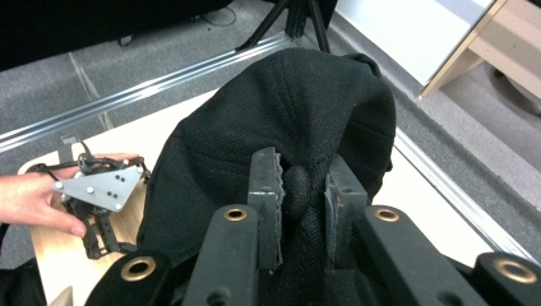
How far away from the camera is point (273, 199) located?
0.256 feet

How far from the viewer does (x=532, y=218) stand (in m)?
1.160

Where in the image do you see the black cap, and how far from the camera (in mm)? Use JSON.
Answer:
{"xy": [281, 128], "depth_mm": 119}

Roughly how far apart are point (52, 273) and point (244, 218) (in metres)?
0.452

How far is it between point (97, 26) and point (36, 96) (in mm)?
433

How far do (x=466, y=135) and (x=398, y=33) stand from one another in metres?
0.615

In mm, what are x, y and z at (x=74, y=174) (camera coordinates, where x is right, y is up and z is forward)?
(-243, -27, 343)

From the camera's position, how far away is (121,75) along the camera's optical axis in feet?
4.550

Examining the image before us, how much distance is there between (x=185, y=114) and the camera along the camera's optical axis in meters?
0.540

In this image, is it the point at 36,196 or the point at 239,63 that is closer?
the point at 36,196

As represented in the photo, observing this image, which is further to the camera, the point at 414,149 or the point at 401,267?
the point at 414,149

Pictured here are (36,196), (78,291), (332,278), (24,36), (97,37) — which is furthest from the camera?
(97,37)

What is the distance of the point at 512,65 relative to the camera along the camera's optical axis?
43.30 inches

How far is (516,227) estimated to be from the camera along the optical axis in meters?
1.134

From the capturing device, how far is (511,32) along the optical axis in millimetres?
1060

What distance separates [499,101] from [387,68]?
63.6 cm

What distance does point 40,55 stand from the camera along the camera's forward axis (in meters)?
1.282

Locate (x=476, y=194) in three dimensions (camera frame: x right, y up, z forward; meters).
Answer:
(0.899, -0.182, 1.198)
